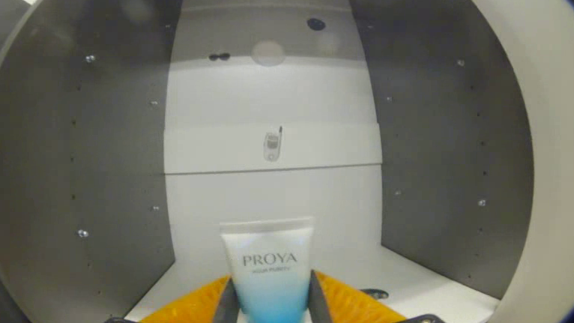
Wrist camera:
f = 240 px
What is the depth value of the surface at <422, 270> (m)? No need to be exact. 0.26m
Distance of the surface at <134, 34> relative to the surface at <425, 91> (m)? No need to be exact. 0.39m
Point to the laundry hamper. not found
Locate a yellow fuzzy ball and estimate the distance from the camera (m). not in this picture
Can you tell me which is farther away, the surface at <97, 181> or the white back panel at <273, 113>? the white back panel at <273, 113>
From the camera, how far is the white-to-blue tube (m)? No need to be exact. 0.11m
